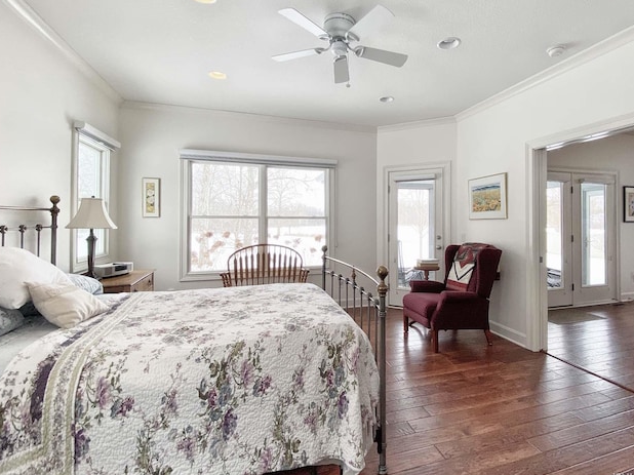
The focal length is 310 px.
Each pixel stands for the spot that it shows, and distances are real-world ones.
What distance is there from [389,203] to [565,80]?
234 cm

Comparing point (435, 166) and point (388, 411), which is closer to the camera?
point (388, 411)

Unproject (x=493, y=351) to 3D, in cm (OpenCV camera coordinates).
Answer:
(177, 114, 316)

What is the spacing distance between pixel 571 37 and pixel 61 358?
150 inches

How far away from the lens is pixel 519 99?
11.0 ft

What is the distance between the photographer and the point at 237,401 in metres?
1.31

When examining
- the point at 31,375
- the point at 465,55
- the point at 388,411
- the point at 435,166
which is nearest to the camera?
the point at 31,375

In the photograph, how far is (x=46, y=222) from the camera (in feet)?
8.22

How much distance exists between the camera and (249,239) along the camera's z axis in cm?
427

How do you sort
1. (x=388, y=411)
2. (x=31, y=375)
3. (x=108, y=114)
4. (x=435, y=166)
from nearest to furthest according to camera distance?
(x=31, y=375) < (x=388, y=411) < (x=108, y=114) < (x=435, y=166)

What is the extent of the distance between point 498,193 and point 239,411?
140 inches

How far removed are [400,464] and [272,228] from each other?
3189 millimetres

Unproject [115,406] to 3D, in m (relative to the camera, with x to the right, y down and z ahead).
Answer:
(-0.75, 0.63, 1.16)

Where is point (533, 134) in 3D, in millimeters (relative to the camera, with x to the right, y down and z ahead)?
(2191, -1036, 3201)

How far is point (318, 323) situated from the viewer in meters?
1.52

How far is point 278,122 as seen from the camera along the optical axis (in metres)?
4.33

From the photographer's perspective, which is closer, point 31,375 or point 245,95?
point 31,375

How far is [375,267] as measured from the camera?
4715mm

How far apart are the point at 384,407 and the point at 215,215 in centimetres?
326

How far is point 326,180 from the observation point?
4570 millimetres

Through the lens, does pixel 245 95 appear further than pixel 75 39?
Yes

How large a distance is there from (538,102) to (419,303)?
7.69 ft

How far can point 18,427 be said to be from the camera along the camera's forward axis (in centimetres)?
108
